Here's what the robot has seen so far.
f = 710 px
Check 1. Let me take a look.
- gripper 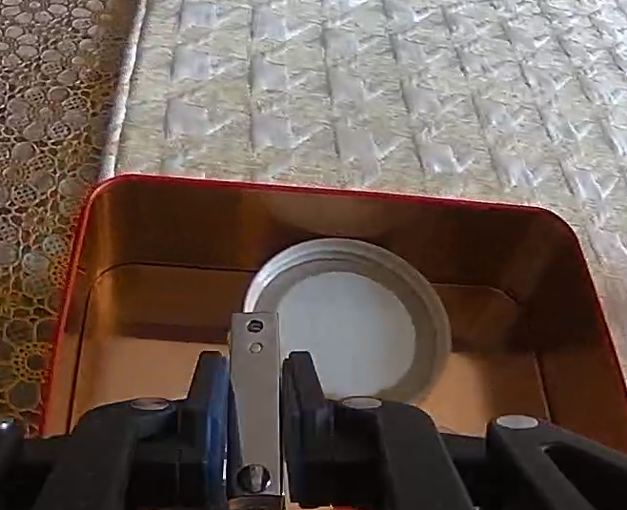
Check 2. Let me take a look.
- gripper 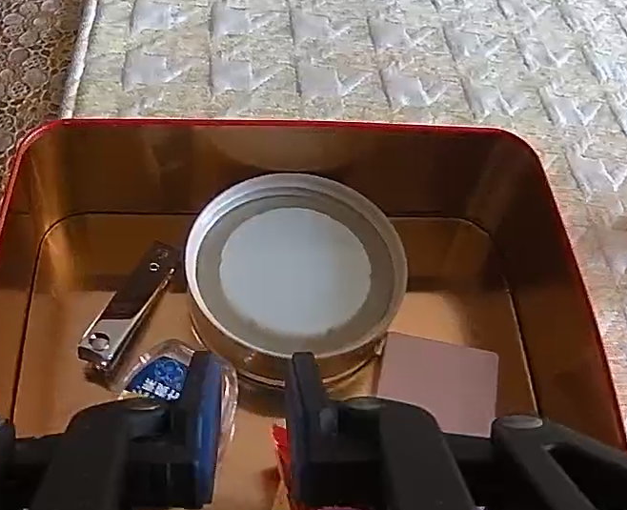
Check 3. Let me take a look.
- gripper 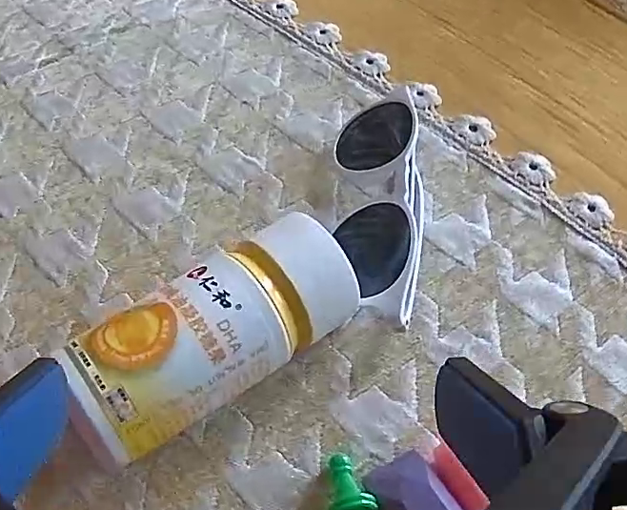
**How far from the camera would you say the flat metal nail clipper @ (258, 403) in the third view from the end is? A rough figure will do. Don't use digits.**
five inches

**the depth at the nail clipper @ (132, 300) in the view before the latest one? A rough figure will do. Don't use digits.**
ten inches

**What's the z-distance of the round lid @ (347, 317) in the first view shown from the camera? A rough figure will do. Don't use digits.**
ten inches

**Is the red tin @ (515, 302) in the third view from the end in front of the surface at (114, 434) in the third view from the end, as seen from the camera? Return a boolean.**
false

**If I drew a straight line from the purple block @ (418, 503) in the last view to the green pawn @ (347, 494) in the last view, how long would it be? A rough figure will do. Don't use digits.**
one inch

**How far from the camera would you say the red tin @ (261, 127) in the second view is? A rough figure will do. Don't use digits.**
nine inches

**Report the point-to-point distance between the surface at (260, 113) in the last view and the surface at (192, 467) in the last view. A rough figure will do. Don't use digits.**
seven inches

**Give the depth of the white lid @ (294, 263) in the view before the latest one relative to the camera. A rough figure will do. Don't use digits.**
ten inches

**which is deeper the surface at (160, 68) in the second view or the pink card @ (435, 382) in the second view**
the surface at (160, 68) in the second view

